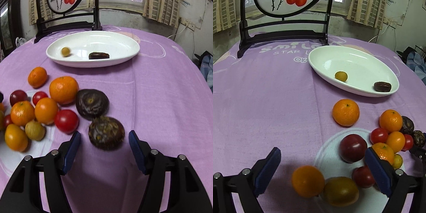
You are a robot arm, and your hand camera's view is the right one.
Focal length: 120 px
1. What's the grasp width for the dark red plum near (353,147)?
3.8 centimetres.
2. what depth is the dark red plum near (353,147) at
13.5 centimetres.
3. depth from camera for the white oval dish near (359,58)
34.4 centimetres.
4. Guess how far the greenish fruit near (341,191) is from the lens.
10.1 centimetres.
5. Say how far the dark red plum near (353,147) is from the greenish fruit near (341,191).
5.5 centimetres.
